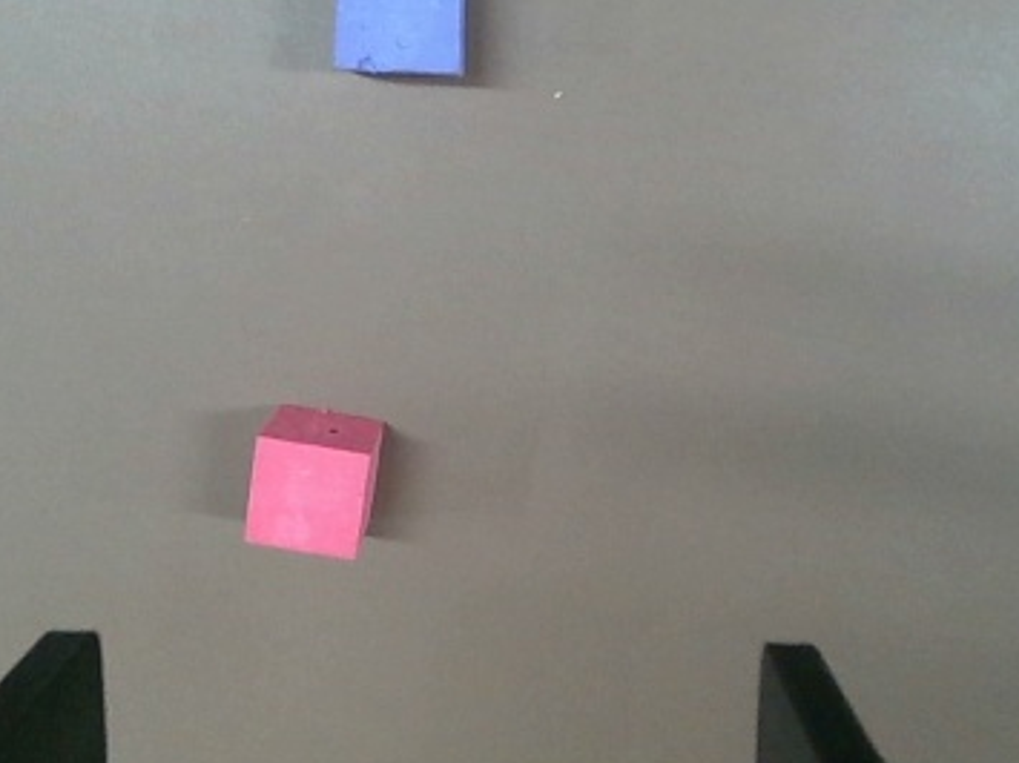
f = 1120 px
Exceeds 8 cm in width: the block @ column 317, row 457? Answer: no
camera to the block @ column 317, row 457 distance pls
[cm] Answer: Maybe 57.6 cm.
